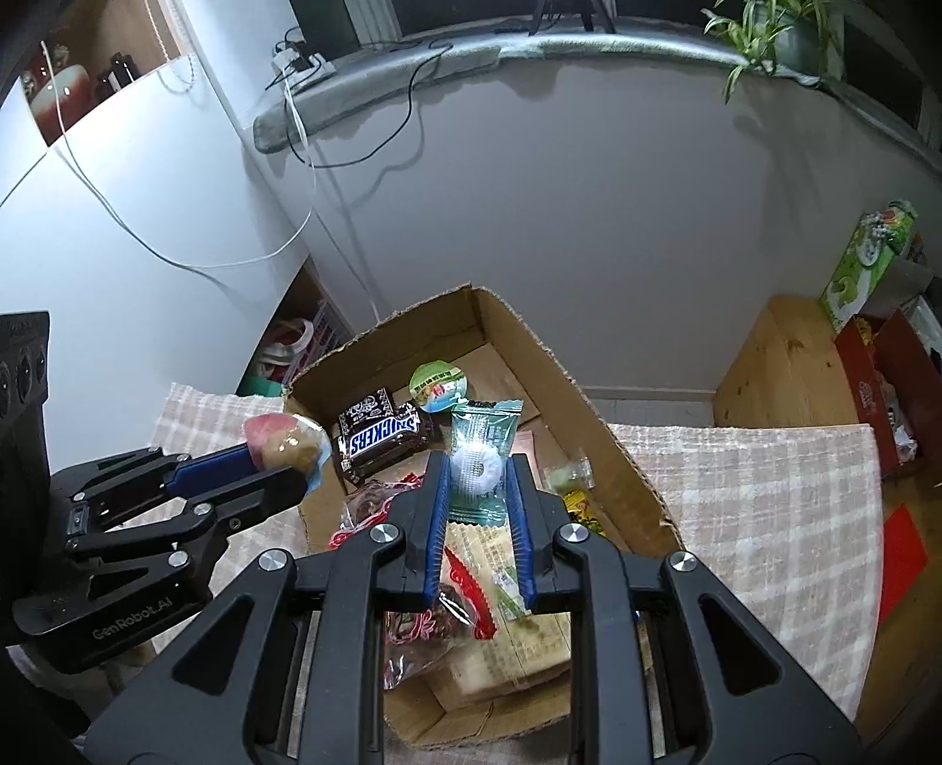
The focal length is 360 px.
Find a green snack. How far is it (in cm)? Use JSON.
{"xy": [436, 386], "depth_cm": 25.4}
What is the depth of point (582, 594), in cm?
6.2
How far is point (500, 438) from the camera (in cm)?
12.3
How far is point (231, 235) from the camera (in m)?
0.48
